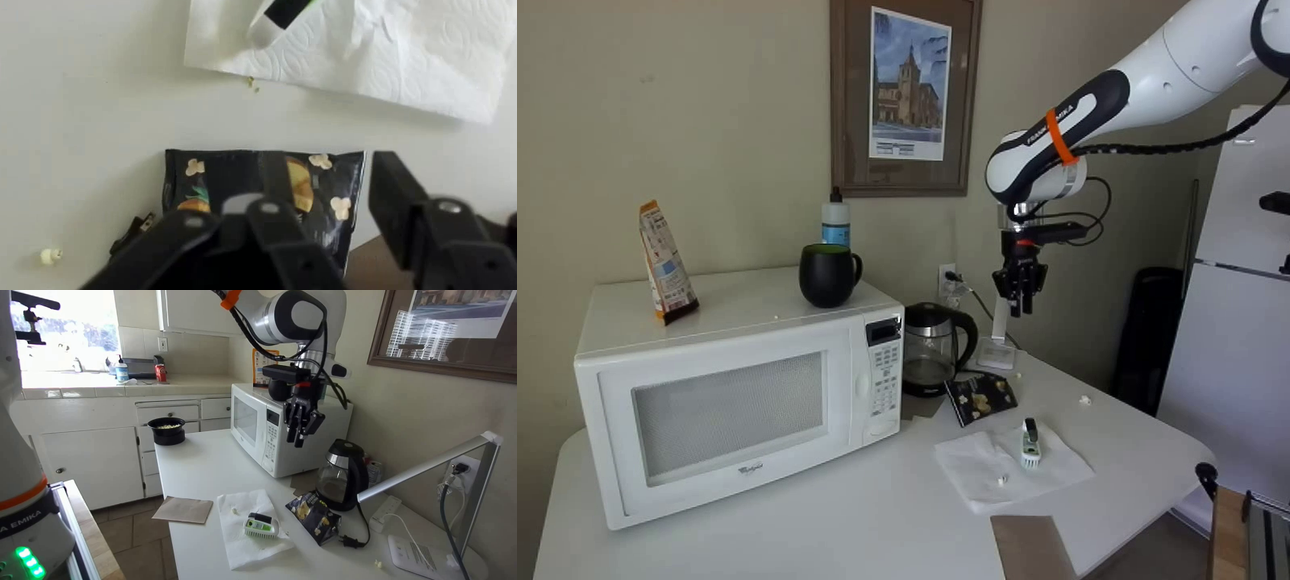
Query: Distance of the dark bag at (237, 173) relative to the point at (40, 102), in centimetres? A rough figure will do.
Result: 19 centimetres
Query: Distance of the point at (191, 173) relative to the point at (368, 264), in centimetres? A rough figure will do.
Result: 18 centimetres
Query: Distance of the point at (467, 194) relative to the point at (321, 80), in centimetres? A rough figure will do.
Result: 17 centimetres
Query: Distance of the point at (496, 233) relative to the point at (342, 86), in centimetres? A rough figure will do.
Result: 32 centimetres
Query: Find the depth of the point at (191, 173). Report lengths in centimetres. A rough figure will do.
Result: 44 centimetres
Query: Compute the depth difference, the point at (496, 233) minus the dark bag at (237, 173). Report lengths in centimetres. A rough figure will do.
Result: -30 centimetres
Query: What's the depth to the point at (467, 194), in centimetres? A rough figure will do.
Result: 47 centimetres
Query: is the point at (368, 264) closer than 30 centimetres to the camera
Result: no
